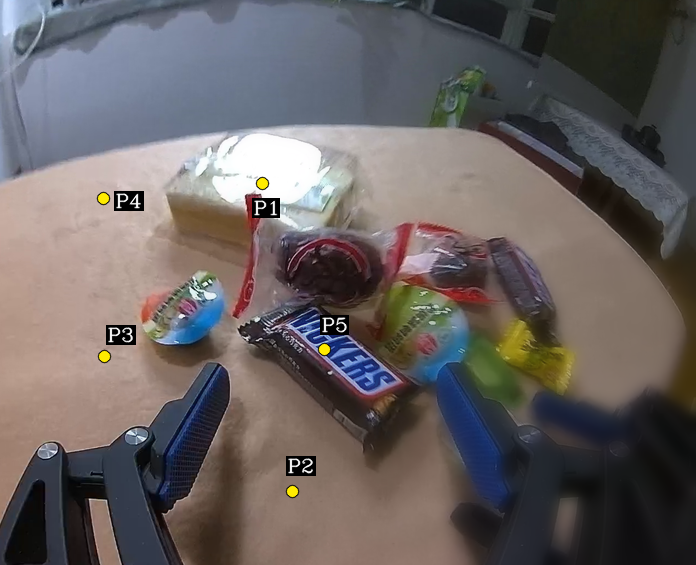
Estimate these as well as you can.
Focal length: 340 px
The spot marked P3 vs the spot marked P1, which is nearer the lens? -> spot marked P3
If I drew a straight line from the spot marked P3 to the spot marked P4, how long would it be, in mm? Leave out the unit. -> 146
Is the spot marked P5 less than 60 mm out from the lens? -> no
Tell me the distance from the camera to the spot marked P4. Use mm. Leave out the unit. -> 202
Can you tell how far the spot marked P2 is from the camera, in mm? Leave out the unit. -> 104
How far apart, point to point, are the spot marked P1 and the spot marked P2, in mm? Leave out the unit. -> 158
